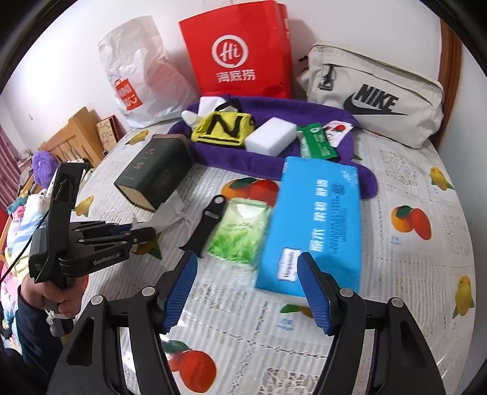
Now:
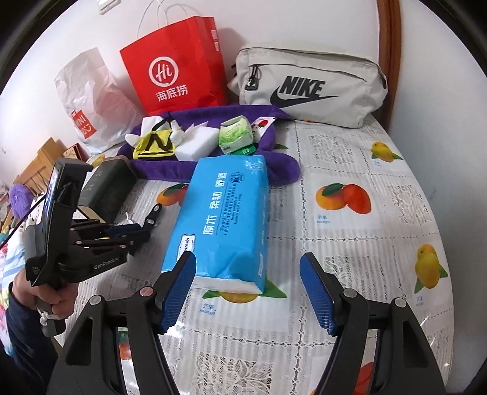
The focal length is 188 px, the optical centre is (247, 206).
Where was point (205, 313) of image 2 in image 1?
[282, 328]
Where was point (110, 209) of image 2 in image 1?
[162, 195]
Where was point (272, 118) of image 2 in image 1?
[350, 126]
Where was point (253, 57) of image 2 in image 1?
[328, 56]
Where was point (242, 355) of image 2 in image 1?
[313, 371]
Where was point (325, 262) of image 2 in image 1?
[395, 282]
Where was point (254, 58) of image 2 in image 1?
[330, 57]
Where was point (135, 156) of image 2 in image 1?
[195, 139]
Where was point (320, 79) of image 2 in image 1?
[394, 94]
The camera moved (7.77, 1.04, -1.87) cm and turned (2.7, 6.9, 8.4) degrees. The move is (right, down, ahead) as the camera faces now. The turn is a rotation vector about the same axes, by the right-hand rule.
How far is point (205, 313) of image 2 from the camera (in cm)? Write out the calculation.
In image 1: (282, 328)
Lens distortion: too large to triangulate
Depth by eye ~ 17.1 cm
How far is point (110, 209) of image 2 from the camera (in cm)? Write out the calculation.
In image 1: (162, 195)
Lens distortion: too large to triangulate
Depth by eye ~ 26.0 cm
